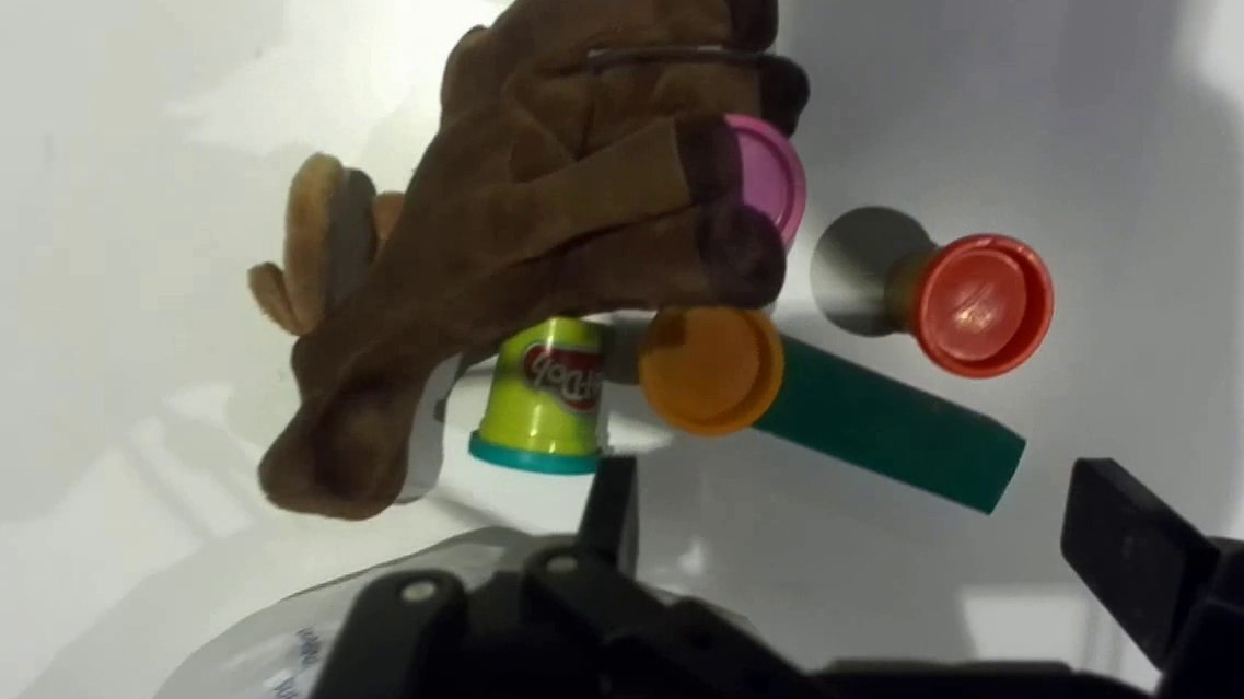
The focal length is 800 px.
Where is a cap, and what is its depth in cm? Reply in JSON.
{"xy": [712, 347], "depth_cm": 28.3}
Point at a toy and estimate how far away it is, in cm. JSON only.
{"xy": [576, 216], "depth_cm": 24.6}
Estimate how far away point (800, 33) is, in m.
0.309
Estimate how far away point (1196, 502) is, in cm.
37.6
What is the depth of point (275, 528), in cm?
33.0
